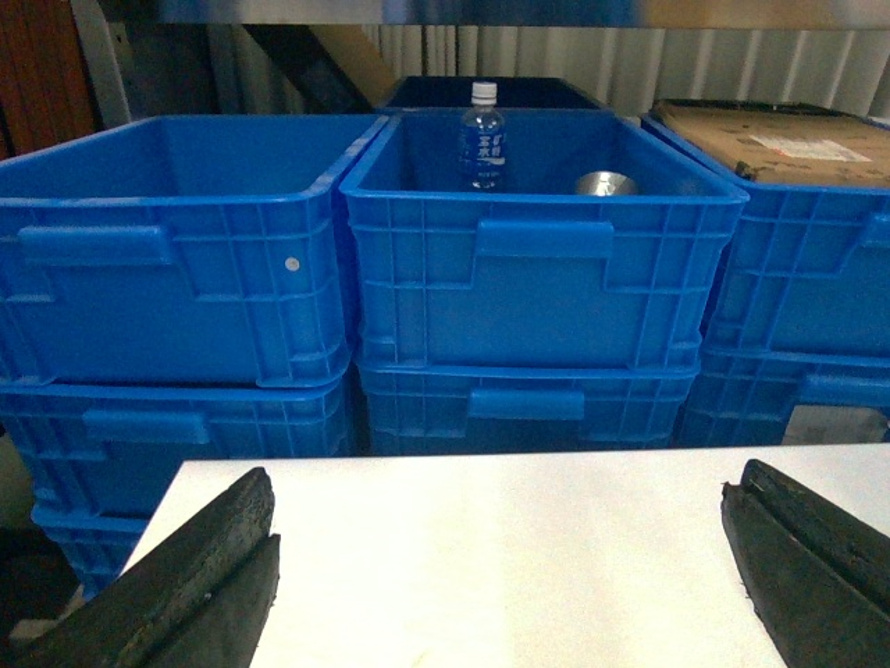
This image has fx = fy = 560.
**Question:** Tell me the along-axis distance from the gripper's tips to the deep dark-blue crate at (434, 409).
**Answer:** 13.6 in

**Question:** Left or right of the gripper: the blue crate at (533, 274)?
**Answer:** right

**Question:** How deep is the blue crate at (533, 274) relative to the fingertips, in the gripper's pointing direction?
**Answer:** 13.5 in

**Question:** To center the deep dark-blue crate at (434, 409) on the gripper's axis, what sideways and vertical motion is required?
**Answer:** left 1.1 in and down 9.7 in

